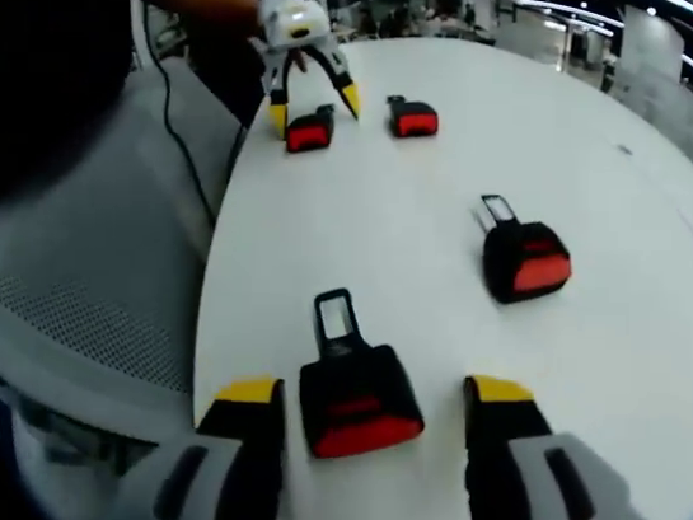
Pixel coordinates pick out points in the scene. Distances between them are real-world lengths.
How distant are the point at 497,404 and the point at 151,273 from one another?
0.733 feet

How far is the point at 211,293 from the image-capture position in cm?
18.4

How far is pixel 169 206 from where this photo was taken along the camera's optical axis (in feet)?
0.68

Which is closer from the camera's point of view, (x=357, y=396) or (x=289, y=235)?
(x=357, y=396)

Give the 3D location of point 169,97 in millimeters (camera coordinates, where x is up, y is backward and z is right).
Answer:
(200, -234, -222)

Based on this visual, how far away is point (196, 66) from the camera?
76.2cm

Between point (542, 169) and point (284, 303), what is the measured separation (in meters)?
0.29

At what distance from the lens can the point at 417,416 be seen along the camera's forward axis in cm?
9.1

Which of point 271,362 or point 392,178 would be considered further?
point 392,178

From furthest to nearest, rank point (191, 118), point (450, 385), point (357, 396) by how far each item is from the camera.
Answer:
point (191, 118)
point (450, 385)
point (357, 396)

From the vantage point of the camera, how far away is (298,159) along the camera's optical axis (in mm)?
283

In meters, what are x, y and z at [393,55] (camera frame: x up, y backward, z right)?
(0.680, -0.696, 0.144)

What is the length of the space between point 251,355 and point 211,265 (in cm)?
9.1

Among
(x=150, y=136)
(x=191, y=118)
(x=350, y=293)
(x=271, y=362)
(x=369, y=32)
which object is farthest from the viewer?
(x=369, y=32)

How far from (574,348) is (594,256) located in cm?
9.2

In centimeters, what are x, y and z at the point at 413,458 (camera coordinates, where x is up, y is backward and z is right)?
(-9.7, -10.2, 3.1)

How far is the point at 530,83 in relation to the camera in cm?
46.2

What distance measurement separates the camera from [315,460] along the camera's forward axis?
0.353ft

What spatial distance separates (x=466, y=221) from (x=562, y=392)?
0.462 feet

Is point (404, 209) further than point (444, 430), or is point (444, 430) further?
point (404, 209)

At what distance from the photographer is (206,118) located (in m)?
0.30

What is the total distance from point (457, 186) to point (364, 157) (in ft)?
0.33

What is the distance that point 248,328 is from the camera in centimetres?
16.2
